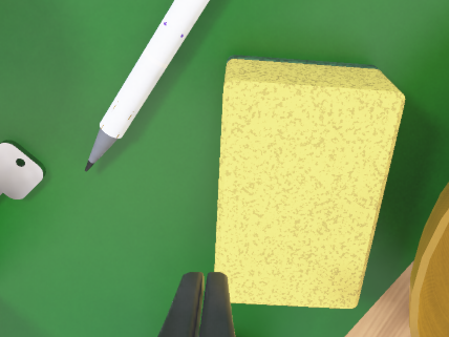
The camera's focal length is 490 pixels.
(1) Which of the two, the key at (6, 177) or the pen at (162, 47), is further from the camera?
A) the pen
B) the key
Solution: B)
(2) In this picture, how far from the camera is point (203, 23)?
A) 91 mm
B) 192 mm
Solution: B)
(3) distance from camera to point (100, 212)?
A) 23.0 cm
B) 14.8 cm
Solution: A)
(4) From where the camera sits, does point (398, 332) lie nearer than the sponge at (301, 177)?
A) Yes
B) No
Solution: B)
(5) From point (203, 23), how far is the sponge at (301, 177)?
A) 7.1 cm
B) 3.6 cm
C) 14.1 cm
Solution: A)
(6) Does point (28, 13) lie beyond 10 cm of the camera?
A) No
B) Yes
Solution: B)
